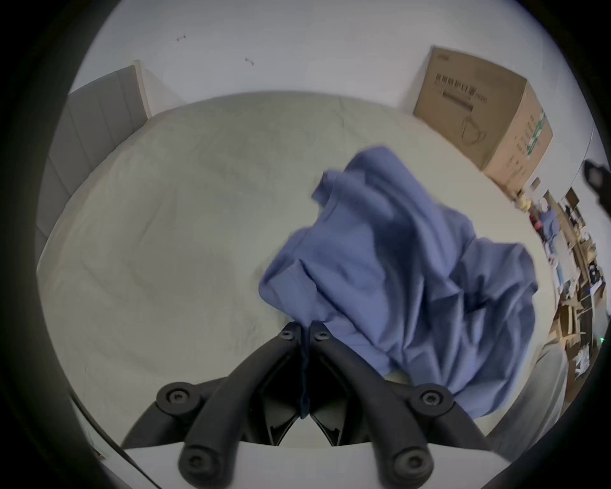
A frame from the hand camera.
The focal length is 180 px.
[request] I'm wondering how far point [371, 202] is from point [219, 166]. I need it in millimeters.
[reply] It's about 233 millimeters.
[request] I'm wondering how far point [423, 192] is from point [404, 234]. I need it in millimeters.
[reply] It's about 50 millimeters.
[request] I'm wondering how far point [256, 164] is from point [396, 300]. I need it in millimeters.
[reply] It's about 258 millimeters.
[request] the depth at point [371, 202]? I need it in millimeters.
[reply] Point [371, 202] sits about 170 millimeters away.
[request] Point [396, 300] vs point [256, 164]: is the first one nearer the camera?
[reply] yes
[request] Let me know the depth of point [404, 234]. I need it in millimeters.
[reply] 158 millimeters, roughly.
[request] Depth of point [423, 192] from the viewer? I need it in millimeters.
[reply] 154 millimeters or so.
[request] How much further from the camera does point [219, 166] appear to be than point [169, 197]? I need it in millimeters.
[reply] Point [219, 166] sits 43 millimeters further back.
